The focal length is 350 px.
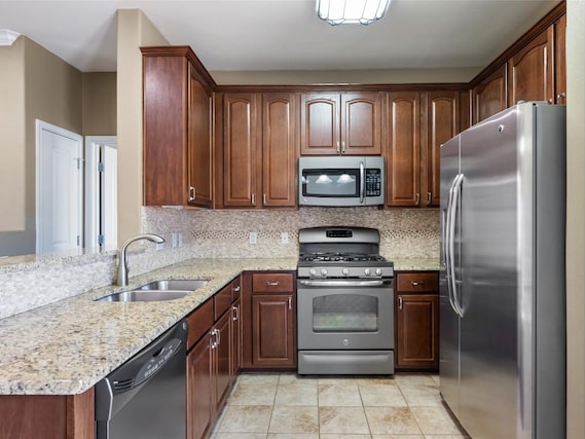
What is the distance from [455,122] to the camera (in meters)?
3.01

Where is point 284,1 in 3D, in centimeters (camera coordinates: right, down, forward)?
(-5, -142, 230)

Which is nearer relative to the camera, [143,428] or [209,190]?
[143,428]

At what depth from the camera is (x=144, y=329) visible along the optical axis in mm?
1234

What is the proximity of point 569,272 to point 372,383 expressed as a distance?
1.74m

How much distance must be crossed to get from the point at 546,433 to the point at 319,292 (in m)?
1.62

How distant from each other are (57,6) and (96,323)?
232cm

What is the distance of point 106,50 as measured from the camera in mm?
3102

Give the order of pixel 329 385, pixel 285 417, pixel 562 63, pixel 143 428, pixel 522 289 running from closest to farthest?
pixel 143 428 → pixel 522 289 → pixel 562 63 → pixel 285 417 → pixel 329 385

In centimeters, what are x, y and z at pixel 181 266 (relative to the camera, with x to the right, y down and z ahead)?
(-88, 37, 282)

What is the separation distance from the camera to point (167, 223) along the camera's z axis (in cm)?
287

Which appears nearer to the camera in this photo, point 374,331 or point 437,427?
point 437,427

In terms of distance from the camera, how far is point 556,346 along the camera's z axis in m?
1.45

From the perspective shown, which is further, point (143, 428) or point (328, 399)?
point (328, 399)

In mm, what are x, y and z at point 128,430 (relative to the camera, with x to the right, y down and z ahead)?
(-495, 636, 1081)

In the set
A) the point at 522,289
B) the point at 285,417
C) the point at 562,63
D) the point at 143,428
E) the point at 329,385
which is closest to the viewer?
the point at 143,428

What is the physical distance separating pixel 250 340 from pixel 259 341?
0.24ft

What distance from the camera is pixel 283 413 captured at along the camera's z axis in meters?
2.30

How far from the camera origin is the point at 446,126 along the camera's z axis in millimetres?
3014

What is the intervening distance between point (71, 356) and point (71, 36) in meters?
2.85

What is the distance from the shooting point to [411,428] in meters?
2.12

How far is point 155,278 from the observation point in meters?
2.26

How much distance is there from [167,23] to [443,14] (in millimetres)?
1976
